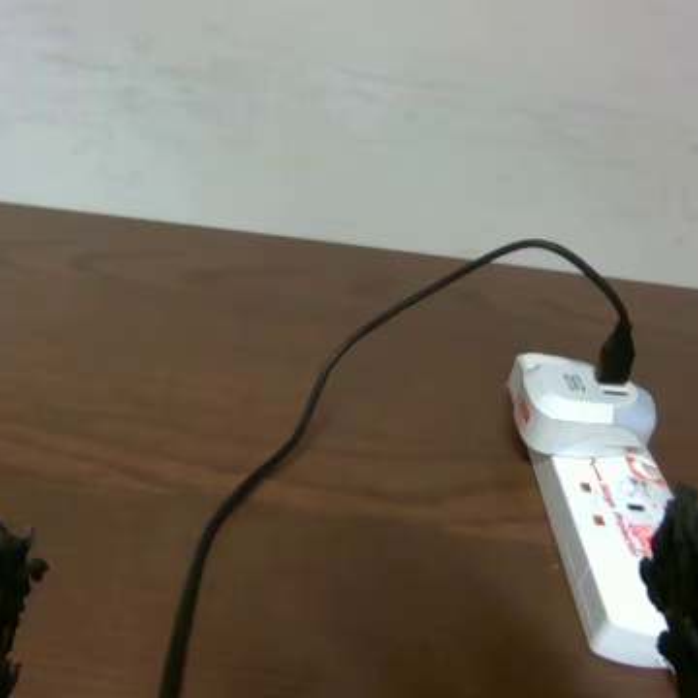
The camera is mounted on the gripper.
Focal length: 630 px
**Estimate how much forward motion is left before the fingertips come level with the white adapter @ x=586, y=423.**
~20.8 centimeters.

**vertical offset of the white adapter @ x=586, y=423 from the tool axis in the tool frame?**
Down by 10.0 centimeters.

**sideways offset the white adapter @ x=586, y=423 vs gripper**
Right by 13.6 centimeters.

